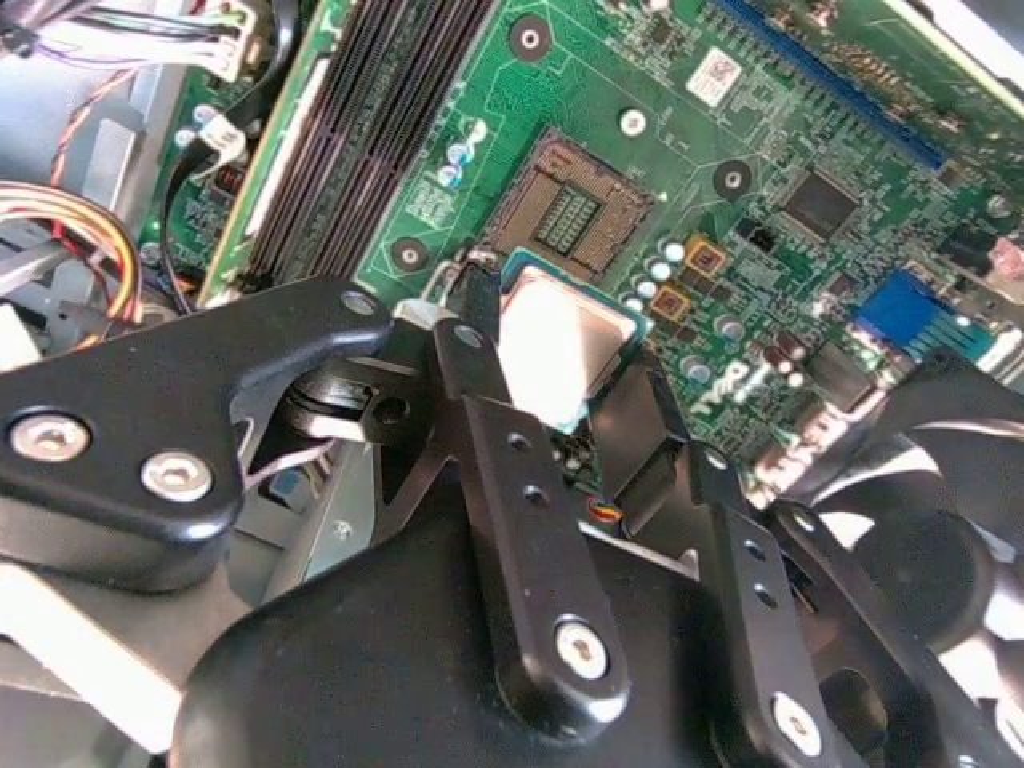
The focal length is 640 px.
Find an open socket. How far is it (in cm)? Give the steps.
Location: (570, 204)
Opposite edges: (514, 182), (621, 249)
Apparent size = √((621 − 514)² + (249 − 182)²) = 126 px
True size ≈ 4.1 cm
Depth = focal length × true size / apparent size = 640 × 4.1 / 126 = 20.8 cm
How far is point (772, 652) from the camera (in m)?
0.077
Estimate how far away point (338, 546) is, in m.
0.177
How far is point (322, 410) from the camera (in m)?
0.104
